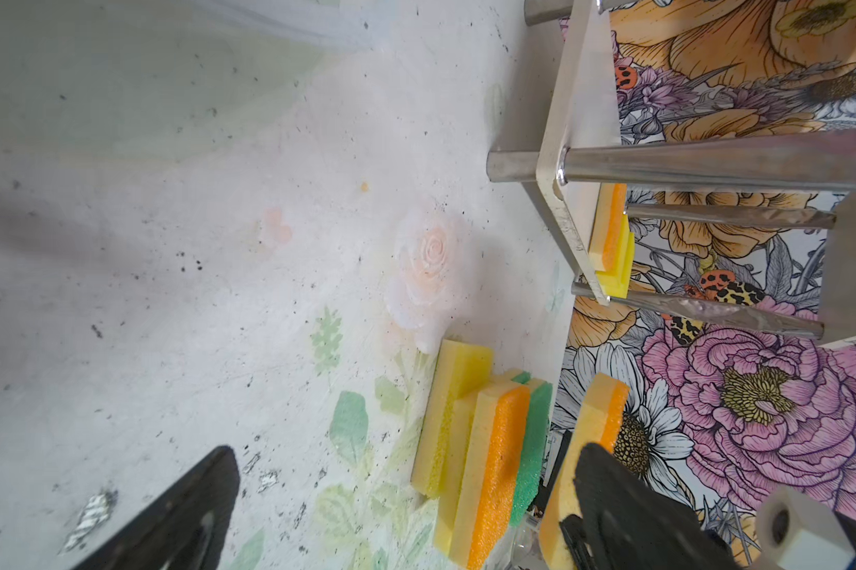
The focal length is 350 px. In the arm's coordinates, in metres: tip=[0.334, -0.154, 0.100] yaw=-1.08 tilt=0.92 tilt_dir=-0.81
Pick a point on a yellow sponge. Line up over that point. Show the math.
Yellow sponge: pixel (464, 362)
Spot straight below the gripper: (241, 358)
Gap right in the image ≈ 0.166 m
Gap up in the image ≈ -0.068 m
Image right, in the arm's axes = (cos(yaw), sin(yaw)) = (cos(-1.08), sin(-1.08)) = (0.471, -0.882)
Image up, in the arm's axes = (-sin(yaw), cos(yaw)) = (0.882, 0.471)
Move = gap right × image right + gap up × image up = 0.166 × (0.471, -0.882) + (-0.068) × (0.882, 0.471) = (0.018, -0.178) m
Target = tip + move = (0.334, -0.154) + (0.018, -0.178) = (0.352, -0.332) m
Length of the move = √(0.018² + (-0.178)²) = 0.179 m
Already lined up (within 0.02 m)? 0.179 ≥ 0.02, so no
